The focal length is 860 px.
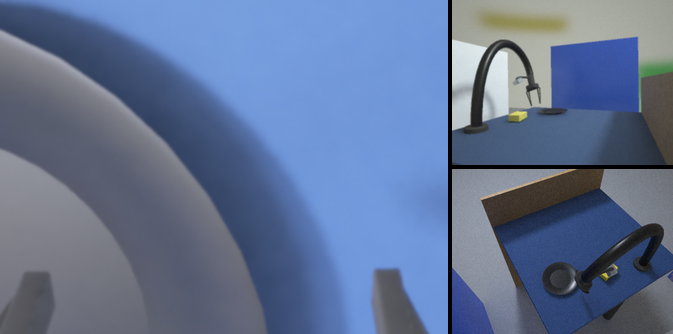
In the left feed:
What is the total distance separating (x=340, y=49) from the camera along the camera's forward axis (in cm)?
19.6

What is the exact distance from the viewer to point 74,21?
0.217m

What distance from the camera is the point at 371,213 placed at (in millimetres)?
212

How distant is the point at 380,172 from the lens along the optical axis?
0.676 feet

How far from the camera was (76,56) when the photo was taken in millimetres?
221

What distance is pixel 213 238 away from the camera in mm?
211

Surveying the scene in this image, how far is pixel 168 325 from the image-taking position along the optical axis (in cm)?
23.8

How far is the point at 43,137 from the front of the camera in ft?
0.732
